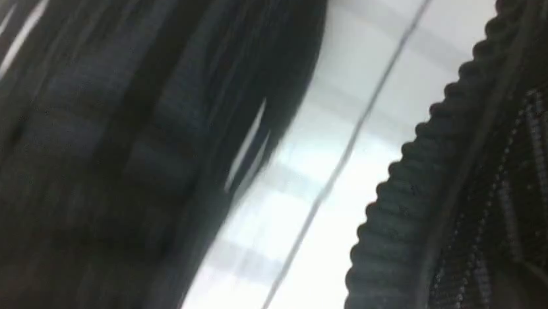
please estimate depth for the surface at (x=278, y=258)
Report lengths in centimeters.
About 25.5 cm.
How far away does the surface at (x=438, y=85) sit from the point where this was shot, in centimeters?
About 26.0 cm.
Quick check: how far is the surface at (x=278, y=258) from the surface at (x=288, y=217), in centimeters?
About 1.8 cm.
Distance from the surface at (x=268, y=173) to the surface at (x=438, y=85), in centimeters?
About 8.5 cm.
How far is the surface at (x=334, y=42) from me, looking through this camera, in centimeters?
About 24.5 cm.
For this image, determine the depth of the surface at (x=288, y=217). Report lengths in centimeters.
About 25.3 cm.
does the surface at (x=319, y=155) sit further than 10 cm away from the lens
Yes.
